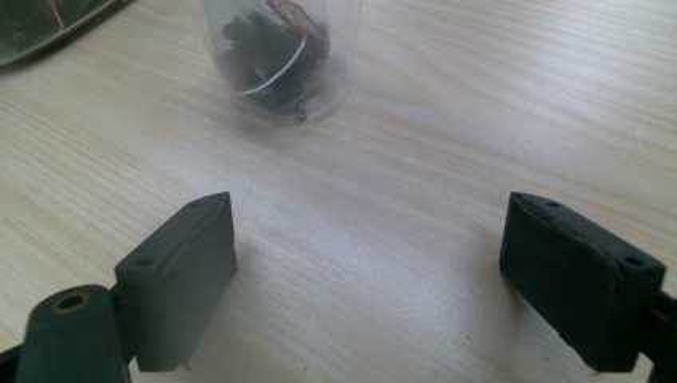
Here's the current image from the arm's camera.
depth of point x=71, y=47 Point x=71, y=47 sits about 15.0 centimeters away.
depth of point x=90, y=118 Point x=90, y=118 sits about 13.0 centimeters away.
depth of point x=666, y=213 Point x=666, y=213 sits about 11.1 centimeters away.
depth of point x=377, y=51 Point x=377, y=51 sits about 14.7 centimeters away.
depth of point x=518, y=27 Point x=518, y=27 sits about 15.5 centimeters away.
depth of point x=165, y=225 Point x=165, y=225 sits about 7.1 centimeters away.
